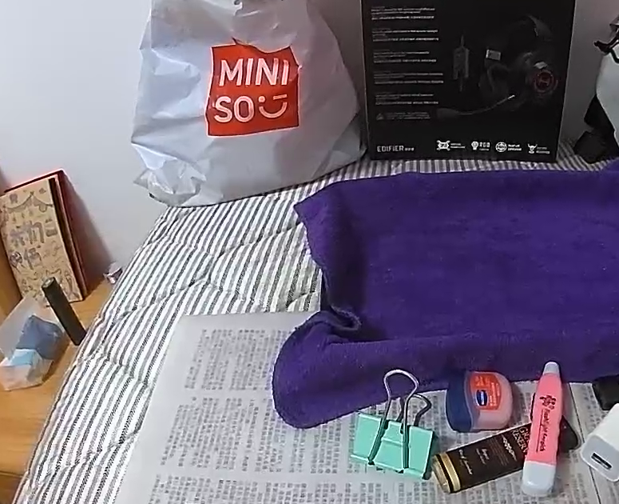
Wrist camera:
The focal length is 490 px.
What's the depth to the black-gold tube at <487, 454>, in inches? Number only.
8.7
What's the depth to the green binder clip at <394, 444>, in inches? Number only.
9.3
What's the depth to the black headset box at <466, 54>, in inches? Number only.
17.9
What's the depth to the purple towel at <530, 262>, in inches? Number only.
13.8
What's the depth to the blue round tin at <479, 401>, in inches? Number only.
9.4
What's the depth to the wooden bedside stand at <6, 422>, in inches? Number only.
22.4
